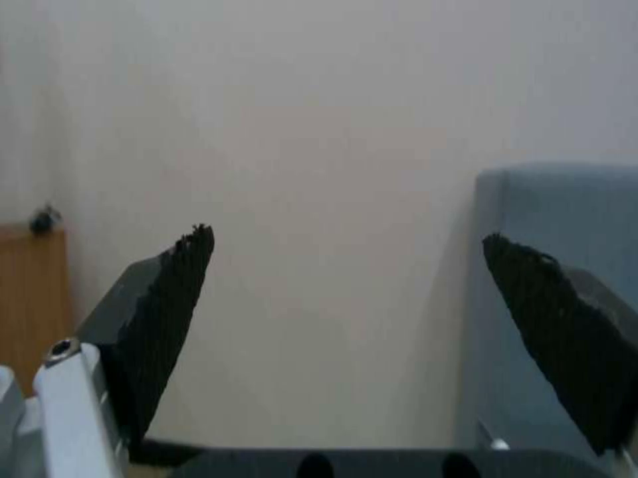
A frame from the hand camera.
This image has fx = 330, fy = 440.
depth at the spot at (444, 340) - 70.2 cm
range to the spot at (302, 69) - 67.1 cm
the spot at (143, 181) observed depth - 72.3 cm
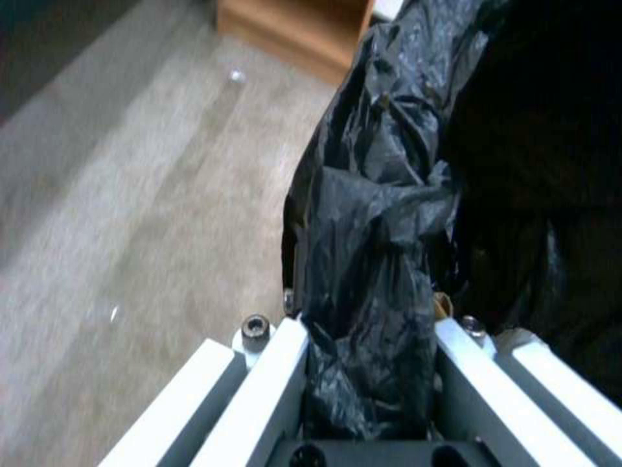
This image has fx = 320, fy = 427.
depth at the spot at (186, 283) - 52.3 cm
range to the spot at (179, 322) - 49.0 cm
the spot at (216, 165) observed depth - 66.6 cm
